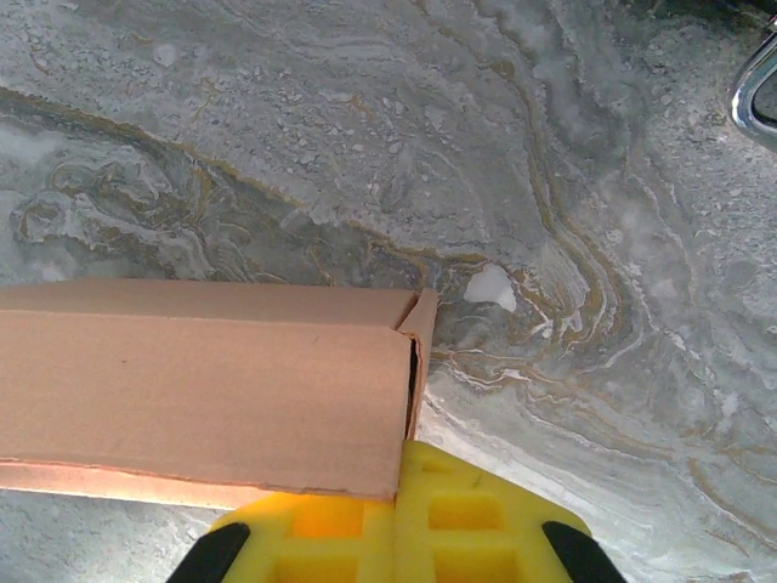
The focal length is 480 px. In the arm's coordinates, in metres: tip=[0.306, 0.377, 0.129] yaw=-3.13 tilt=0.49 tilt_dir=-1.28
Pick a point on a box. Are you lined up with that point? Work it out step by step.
Box: pixel (198, 394)
Going straight down, the gripper lands at: (431, 383)
Offset right in the picture: about -0.036 m
Offset up in the picture: about 0.017 m, ignoring height (the point only appears below the landing spot because of the viewpoint)
Picture right, in the arm's axes = (cos(yaw), sin(yaw)) = (cos(-3.13), sin(-3.13)) = (-1.000, -0.012)
Picture up, in the arm's axes = (-sin(yaw), cos(yaw)) = (0.012, -1.000)
Move = offset right * picture right + offset up * picture up = -0.036 * (-1.000, -0.012) + 0.017 * (0.012, -1.000) = (0.036, -0.017) m
Goal = tip + move = (0.306, 0.377) + (0.036, -0.017) = (0.342, 0.360) m
Length of the move = sqrt(0.036^2 + (-0.017)^2) = 0.040 m
Lined up (within 0.02 m)? 0.040 >= 0.02, so no
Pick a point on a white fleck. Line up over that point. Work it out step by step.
White fleck: pixel (489, 286)
Going straight down, the gripper lands at: (431, 383)
Offset right in the picture: about 0.024 m
Offset up in the picture: about 0.041 m
Picture right, in the arm's axes = (cos(yaw), sin(yaw)) = (cos(-3.13), sin(-3.13)) = (-1.000, -0.012)
Picture up, in the arm's axes = (-sin(yaw), cos(yaw)) = (0.012, -1.000)
Move = offset right * picture right + offset up * picture up = 0.024 * (-1.000, -0.012) + 0.041 * (0.012, -1.000) = (-0.024, -0.041) m
Goal = tip + move = (0.306, 0.377) + (-0.024, -0.041) = (0.282, 0.336) m
Length of the move = sqrt((-0.024)^2 + (-0.041)^2) = 0.048 m
Lined up to begin with (within 0.02 m)? 0.048 >= 0.02, so no
